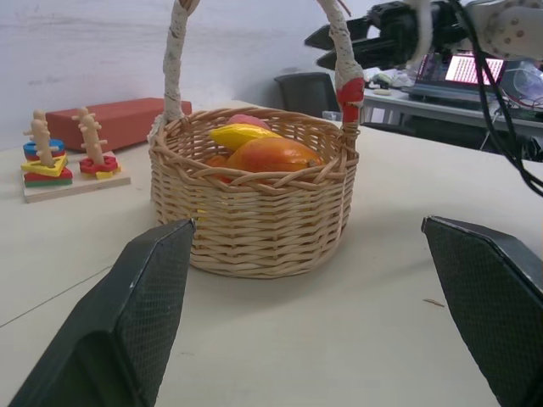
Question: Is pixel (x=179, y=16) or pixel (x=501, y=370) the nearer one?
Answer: pixel (x=501, y=370)

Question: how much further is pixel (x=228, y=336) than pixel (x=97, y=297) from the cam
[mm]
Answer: 164

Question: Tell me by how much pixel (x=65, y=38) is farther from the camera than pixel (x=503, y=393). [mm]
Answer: 524

